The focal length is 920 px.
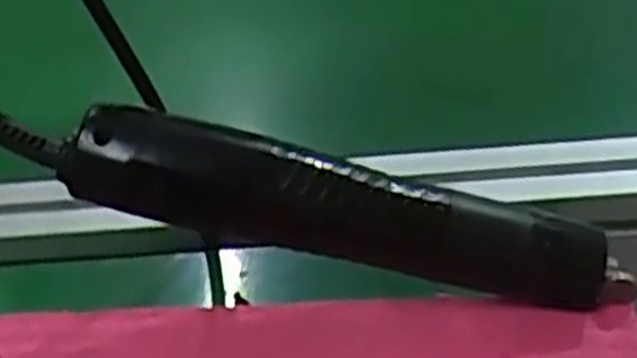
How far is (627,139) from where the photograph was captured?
0.408 meters

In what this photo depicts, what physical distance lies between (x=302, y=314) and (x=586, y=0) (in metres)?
0.157

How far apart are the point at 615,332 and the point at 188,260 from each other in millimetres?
177

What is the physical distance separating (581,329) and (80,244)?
218mm

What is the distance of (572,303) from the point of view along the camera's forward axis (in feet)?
1.114

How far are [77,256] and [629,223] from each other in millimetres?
246

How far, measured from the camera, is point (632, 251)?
417 mm

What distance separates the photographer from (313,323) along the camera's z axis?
13.62 inches

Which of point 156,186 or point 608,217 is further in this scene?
point 608,217

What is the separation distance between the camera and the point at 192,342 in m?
0.347

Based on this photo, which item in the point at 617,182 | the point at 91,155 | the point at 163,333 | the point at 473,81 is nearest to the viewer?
the point at 91,155

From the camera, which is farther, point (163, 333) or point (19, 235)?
point (19, 235)

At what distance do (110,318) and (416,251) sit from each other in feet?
0.405

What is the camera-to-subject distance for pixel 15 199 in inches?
16.78

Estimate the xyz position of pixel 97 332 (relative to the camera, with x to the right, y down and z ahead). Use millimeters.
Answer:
(-86, 60, 354)

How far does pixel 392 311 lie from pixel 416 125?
0.914 ft

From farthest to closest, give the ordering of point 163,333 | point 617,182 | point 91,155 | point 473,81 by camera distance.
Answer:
point 473,81 > point 617,182 > point 163,333 > point 91,155

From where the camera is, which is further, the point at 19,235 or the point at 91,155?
the point at 19,235

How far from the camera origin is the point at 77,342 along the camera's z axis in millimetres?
351

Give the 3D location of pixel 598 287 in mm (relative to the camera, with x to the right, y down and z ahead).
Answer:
(104, 40, 340)

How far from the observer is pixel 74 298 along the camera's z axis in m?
0.407

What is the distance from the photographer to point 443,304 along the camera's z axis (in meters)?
0.349

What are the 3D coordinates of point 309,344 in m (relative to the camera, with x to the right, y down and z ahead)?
(-0.003, 0.062, 0.340)
